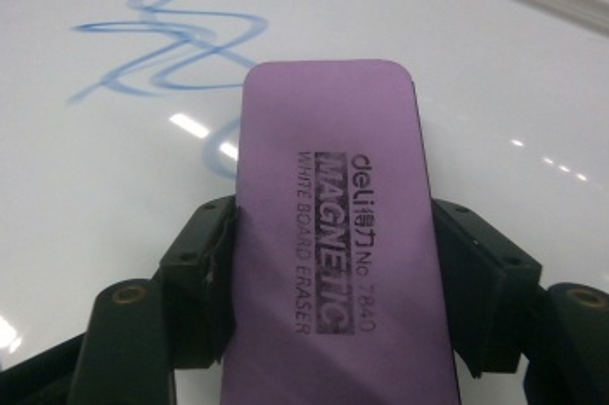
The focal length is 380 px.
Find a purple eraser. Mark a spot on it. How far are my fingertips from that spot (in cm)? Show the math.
Where the fingertips would meet: pixel (323, 229), depth ≈ 11.2 cm
Purple eraser: pixel (341, 348), depth ≈ 7.9 cm
Ahead = object depth - fingertip depth = 7.9 - 11.2 = -3.3 cm
Right of the fingertips ≈ 0.1 cm
Down from the fingertips ≈ 2.3 cm
Straight-line distance = √(ahead² + right² + down²) = √((-3.3)² + 0.1² + 2.3²) = 4.0 cm
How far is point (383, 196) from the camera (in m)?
0.091
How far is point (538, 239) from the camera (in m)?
0.124
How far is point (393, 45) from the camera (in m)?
0.155
